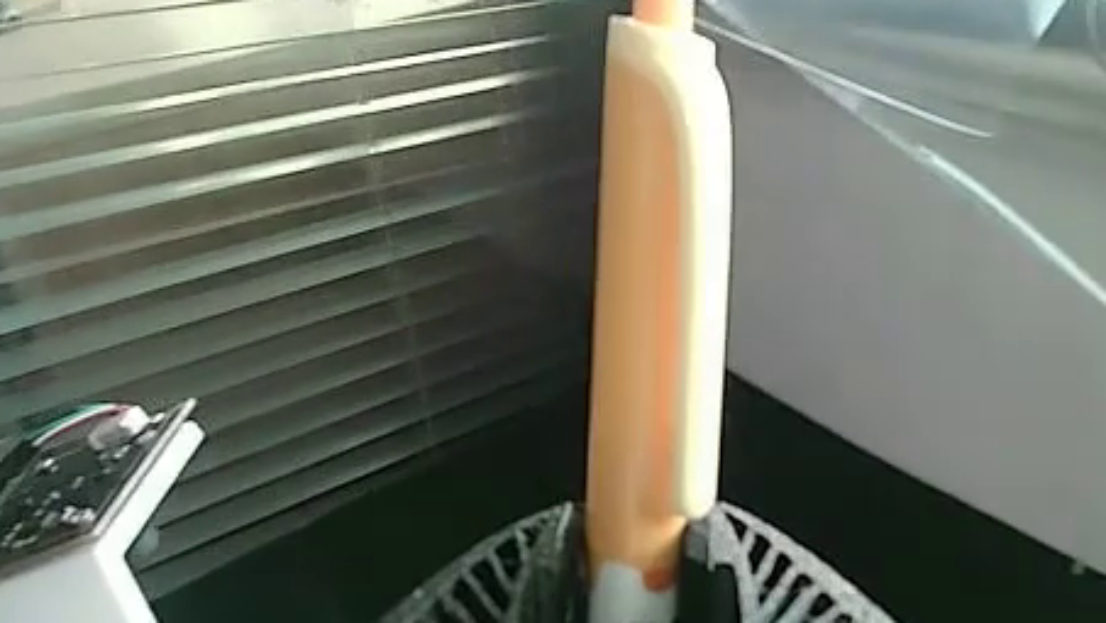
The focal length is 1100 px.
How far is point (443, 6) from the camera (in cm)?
73.9
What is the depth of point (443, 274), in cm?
81.1
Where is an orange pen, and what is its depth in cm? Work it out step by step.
Position in the image: (653, 262)
Edges: (588, 422), (718, 428)
Size in the image = √((718 − 588)² + (428 − 422)²) = 130 px
Actual size ≈ 1.6 cm
Depth = focal length × actual size / size in the image = 1100 × 1.6 / 130 = 13.5 cm
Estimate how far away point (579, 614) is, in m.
0.13
